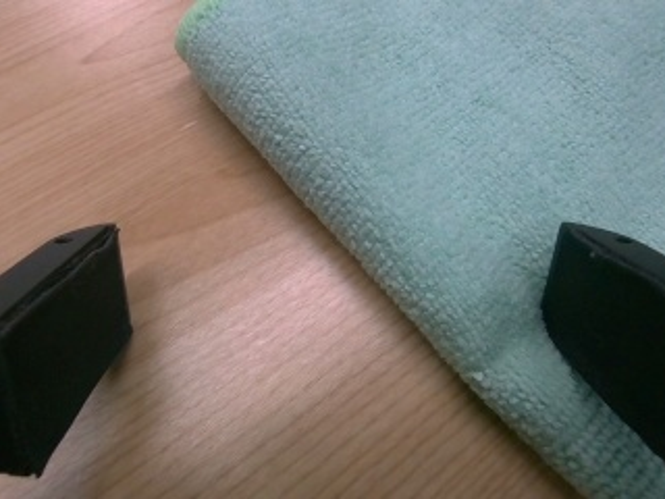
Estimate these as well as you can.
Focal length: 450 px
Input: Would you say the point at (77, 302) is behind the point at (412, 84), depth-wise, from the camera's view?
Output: No.
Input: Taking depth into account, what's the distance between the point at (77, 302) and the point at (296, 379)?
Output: Approx. 45 millimeters.
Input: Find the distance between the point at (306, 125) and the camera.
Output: Approx. 96 millimeters.
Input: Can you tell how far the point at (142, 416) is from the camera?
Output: Approx. 87 millimeters.
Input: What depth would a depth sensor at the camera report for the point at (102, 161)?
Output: Approx. 110 millimeters.
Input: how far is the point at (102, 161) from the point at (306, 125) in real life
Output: Approx. 54 millimeters.
